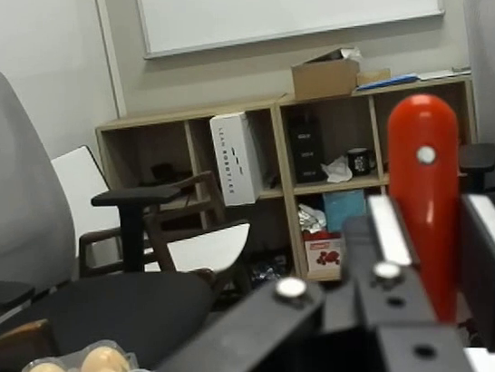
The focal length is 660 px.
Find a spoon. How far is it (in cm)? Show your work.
Position in the image: (423, 130)
Opposite edges: (398, 208), (459, 207)
Size in the image = √((459 - 398)² + (208 - 207)²) = 61 px
Actual size ≈ 1.5 cm
Depth = focal length · actual size / size in the image = 660 · 1.5 / 61 = 16.2 cm
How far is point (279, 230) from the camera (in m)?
3.012
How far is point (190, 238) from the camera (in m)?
2.479
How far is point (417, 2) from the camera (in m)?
2.906
